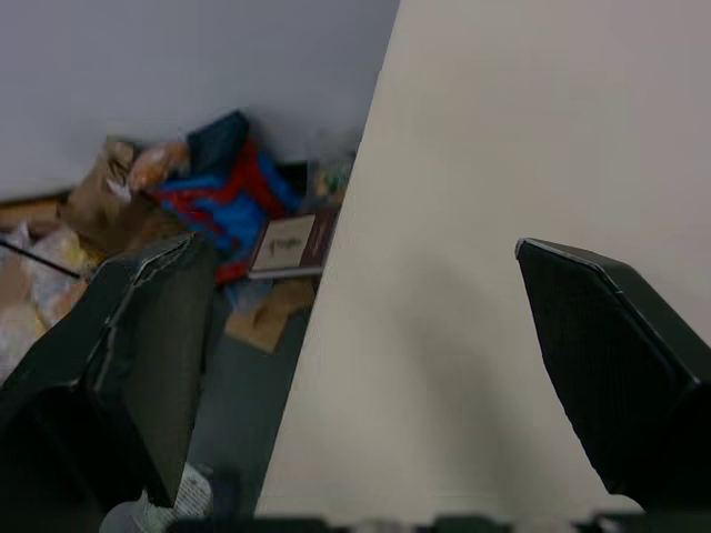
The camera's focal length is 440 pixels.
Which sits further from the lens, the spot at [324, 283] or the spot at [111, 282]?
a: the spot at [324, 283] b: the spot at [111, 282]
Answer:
a
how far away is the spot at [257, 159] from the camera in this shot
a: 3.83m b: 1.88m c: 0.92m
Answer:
c
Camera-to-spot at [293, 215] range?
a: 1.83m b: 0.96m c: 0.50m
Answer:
b
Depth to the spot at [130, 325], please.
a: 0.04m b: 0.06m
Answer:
b
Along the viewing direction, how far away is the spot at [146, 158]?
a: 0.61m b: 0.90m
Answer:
b
